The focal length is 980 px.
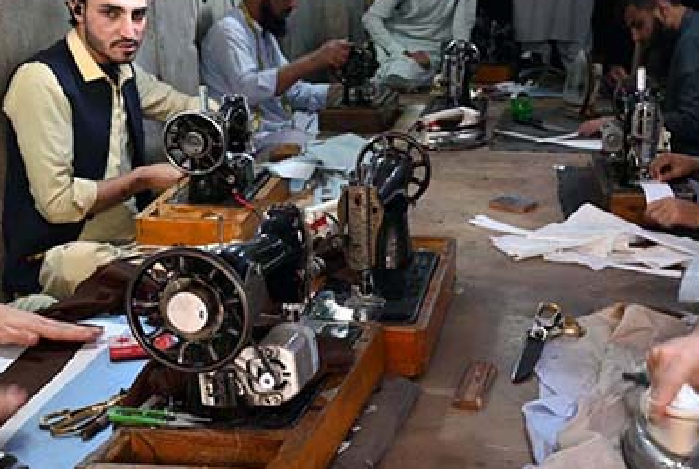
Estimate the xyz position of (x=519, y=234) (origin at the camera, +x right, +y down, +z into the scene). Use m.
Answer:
(0.52, 0.00, 2.93)

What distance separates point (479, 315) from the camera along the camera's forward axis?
2.30m

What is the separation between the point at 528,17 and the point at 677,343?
249 inches

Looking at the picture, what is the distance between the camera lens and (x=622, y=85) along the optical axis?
4.10 m

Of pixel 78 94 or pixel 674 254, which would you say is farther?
pixel 78 94

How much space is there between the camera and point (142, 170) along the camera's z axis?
3627 mm

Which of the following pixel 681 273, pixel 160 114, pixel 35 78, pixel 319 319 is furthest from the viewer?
pixel 160 114

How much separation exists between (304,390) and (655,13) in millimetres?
3933

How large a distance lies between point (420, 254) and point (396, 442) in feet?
2.41

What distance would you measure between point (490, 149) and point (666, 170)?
101 cm

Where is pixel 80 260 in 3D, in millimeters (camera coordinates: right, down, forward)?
(-839, 87, 3196)

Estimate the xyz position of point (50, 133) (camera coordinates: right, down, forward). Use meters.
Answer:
(-1.00, -0.33, 3.48)

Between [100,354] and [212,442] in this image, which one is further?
[100,354]

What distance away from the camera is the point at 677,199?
3.05 metres

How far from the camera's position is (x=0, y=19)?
3.70 metres

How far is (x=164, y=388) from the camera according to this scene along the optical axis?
5.49ft

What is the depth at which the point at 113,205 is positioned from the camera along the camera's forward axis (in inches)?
142

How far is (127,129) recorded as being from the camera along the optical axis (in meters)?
3.85

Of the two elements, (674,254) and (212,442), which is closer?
(212,442)

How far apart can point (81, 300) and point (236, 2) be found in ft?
15.0

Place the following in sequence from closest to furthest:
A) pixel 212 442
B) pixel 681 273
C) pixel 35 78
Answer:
1. pixel 212 442
2. pixel 681 273
3. pixel 35 78

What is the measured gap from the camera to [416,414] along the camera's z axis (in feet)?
5.96

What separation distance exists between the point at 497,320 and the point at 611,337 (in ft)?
1.03
